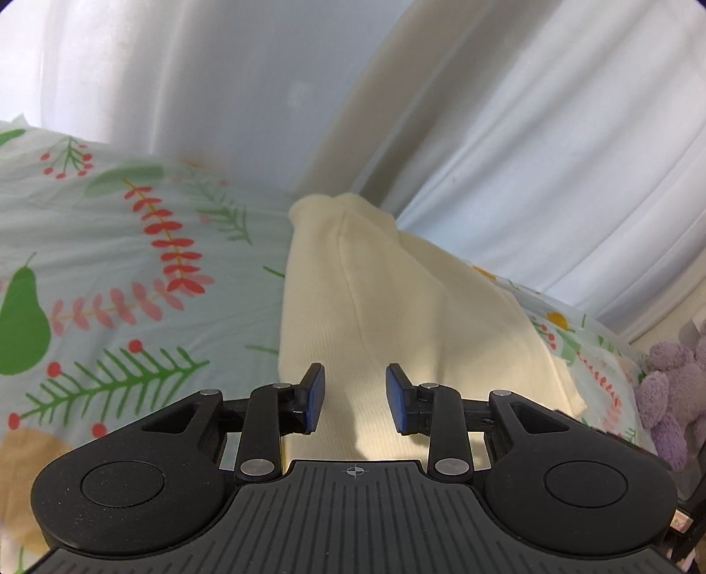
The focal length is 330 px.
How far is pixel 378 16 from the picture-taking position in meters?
0.216

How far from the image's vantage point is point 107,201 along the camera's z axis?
0.224 metres

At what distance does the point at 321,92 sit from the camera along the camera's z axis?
0.909ft

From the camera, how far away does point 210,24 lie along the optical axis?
0.208 m

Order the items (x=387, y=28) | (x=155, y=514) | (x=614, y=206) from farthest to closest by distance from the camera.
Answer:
(x=614, y=206) > (x=387, y=28) > (x=155, y=514)

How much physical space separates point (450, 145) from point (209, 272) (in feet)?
0.965

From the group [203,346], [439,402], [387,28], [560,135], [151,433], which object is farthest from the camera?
[560,135]

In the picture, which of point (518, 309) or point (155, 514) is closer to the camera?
point (155, 514)

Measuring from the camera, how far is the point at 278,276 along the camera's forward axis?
0.899 feet

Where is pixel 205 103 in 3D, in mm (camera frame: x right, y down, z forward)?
(-151, -191, 272)

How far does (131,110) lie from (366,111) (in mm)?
263

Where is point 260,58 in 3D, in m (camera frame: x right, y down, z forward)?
(-0.087, -0.219, 0.245)

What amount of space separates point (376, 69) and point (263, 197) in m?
0.171

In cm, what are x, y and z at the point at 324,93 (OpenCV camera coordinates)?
(-2.8, -19.2, 27.8)

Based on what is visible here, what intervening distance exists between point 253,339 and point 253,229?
11.4 centimetres

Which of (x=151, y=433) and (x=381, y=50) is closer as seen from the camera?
(x=151, y=433)

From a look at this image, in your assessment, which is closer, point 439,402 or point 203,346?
point 439,402

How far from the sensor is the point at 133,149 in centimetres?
29.6

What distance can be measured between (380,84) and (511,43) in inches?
6.11

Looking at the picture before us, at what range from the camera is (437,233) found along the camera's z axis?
453mm

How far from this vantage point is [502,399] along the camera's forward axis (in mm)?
88

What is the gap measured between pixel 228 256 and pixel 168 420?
0.664ft

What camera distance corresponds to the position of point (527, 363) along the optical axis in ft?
1.060
